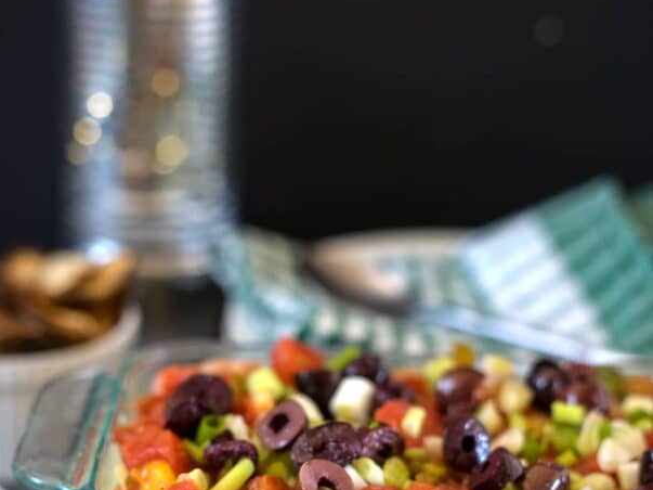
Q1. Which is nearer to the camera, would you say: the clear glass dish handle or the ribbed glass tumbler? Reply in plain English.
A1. The clear glass dish handle is closest.

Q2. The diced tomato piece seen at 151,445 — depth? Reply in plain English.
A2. The camera is 55.2cm from the diced tomato piece seen at 151,445.

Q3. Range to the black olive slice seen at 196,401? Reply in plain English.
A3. Its depth is about 56.3cm.

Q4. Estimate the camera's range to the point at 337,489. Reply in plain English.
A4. It's 52.1cm away.

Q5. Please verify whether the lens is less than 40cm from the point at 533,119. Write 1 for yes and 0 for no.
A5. 0

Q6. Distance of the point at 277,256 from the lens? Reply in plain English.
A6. Roughly 77.2cm.

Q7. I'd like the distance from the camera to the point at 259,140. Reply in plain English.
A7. It's roughly 86.1cm from the lens.

